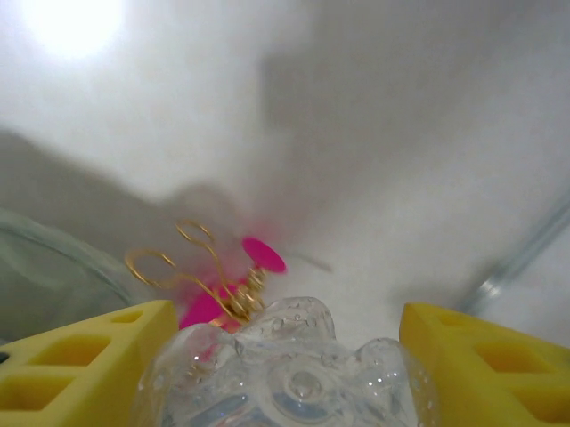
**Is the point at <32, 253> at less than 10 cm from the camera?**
nope

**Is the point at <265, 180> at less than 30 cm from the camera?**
nope

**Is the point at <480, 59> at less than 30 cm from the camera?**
nope

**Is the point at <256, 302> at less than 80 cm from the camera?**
yep

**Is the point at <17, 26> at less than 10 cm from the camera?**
nope

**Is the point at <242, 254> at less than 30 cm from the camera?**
nope

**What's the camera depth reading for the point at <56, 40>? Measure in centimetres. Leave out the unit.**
32.2

